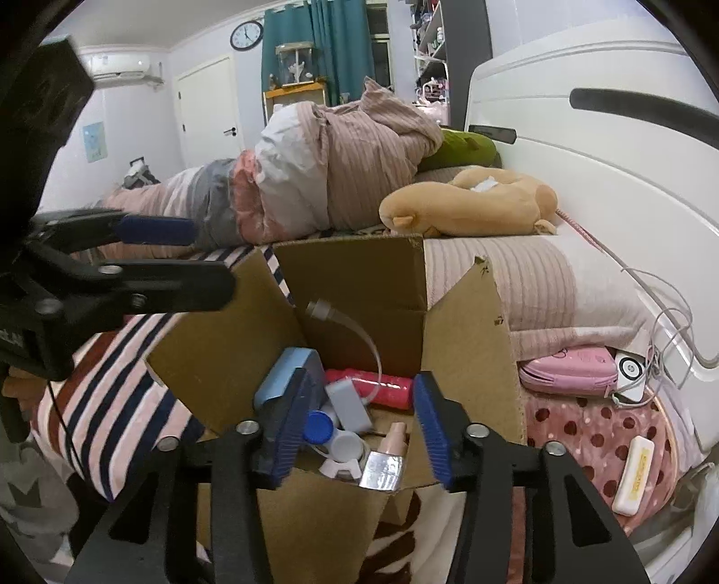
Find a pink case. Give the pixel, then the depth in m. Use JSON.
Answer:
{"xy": [566, 370], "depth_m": 0.239}

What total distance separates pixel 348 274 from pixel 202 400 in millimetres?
154

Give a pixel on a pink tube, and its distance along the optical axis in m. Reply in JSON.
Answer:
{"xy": [373, 385], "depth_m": 0.274}

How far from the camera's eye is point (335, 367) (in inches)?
12.23

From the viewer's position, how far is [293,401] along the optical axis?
4.03 inches

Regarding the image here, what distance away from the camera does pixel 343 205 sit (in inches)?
25.21

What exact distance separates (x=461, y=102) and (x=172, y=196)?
136.8 centimetres

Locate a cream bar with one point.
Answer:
[632, 476]

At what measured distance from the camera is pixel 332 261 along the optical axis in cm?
23.1

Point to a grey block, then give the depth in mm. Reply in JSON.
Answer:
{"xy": [348, 402], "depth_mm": 250}

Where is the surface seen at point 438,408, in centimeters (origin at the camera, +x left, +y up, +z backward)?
(-2.8, -3.5, -8.9)

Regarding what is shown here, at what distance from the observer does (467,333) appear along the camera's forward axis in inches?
6.03

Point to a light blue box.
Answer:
(288,373)

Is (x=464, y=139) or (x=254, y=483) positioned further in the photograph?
(x=464, y=139)

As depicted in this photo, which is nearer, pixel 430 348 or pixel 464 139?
pixel 430 348

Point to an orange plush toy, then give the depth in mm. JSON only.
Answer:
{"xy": [472, 201], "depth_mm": 408}

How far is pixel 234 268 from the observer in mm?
214

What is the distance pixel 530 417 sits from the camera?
0.779 feet

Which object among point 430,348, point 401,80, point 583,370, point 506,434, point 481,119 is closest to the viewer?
point 506,434

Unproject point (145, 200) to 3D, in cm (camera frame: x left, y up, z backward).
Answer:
(63.7, 32.0, -60.1)

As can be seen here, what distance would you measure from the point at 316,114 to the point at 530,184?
19.54 inches

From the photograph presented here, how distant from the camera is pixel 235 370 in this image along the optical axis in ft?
0.663

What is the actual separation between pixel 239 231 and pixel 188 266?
66.2cm
